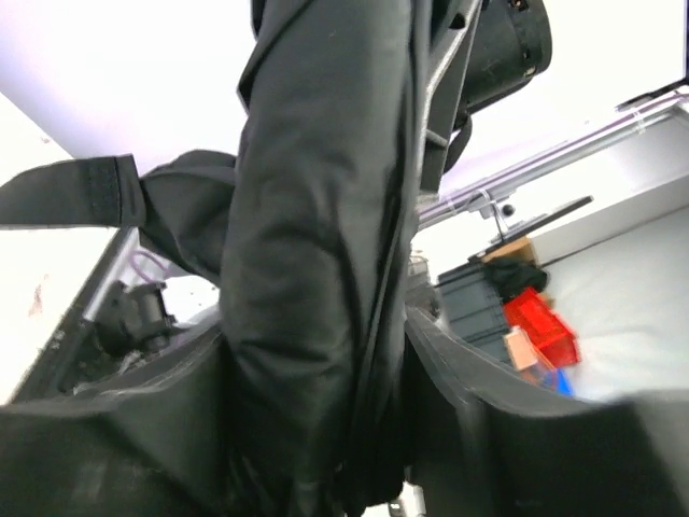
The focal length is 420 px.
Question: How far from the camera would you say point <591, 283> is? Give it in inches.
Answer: 110.6

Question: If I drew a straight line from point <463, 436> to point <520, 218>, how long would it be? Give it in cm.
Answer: 79.0

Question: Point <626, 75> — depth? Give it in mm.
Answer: 674

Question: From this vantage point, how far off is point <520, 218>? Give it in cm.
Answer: 79.4

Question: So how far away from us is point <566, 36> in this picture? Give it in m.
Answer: 0.625

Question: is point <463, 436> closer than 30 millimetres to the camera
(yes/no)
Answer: No.

